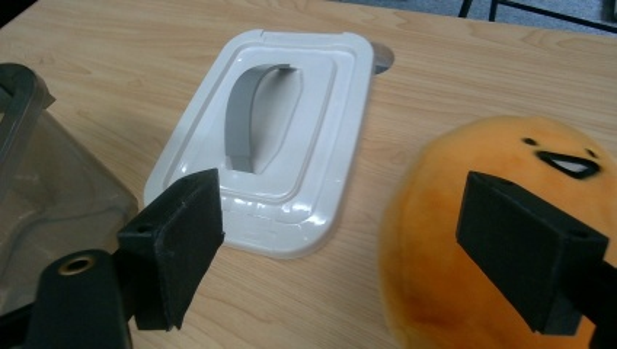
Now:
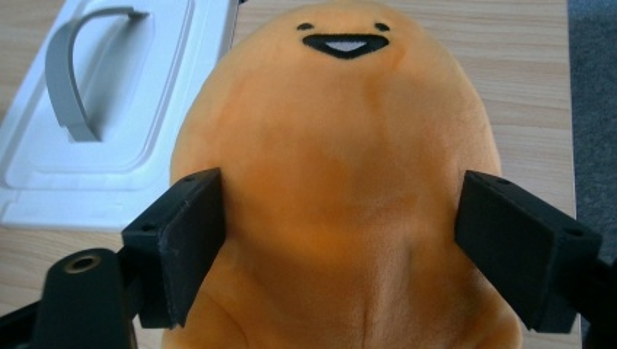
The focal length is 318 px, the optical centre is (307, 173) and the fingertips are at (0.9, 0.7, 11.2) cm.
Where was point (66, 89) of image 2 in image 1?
[241, 126]
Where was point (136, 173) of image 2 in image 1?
[284, 207]
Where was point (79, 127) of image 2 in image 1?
[239, 158]
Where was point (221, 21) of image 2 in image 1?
[365, 88]
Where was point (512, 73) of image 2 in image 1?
out of view
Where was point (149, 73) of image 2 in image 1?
[296, 121]
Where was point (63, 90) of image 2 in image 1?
[238, 127]
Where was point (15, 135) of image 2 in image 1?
[179, 154]
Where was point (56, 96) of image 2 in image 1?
[230, 131]
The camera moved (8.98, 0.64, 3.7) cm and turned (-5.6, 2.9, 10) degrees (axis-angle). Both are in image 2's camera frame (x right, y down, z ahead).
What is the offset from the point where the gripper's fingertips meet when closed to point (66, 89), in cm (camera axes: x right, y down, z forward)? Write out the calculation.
In image 1: (241, 126)
Lens distortion: small
Without the rotation = (241, 126) rotated by (5.6, -2.9, -10) degrees = (213, 107)
Shift in x = 213 - 66 = 147 px
Pixels from centre = 213 - 307 = -94 px
Depth = (focal length × move right - pixels from centre × move ahead) / shift = (318 × 8.98 - (-94) × 3.7) / 147 = (2855.64 - (-347.8)) / 147 = 3203.44 / 147 = 21.8 cm
Right of the camera ≈ -16.8 cm
Down from the camera ≈ -5.9 cm
Offset = (right, down, depth) - fingertips = (-16.8, -5.9, 21.8) - (0.9, 0.7, 11.2) = (-17.7, -6.6, 10.6) cm
Is that point where the fingertips would close? no
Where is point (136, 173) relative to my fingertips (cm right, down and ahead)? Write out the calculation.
In image 1: (284, 207)
Lens distortion: small
Without the rotation = (284, 207) rotated by (5.6, -2.9, -10) degrees = (272, 181)
Shift in x = 272 - 136 = 136 px
Pixels from centre = 272 - 307 = -35 px
Depth = (focal length × move right - pixels from centre × move ahead) / shift = (318 × 8.98 - (-35) × 3.7) / 136 = (2855.64 - (-129.5)) / 136 = 2985.14 / 136 = 21.9 cm
Right of the camera ≈ -11.9 cm
Down from the camera ≈ 0.0 cm
Offset = (right, down, depth) - fingertips = (-11.9, 0.0, 21.9) - (0.9, 0.7, 11.2) = (-12.8, -0.7, 10.7) cm
Is that point where the fingertips would close? no
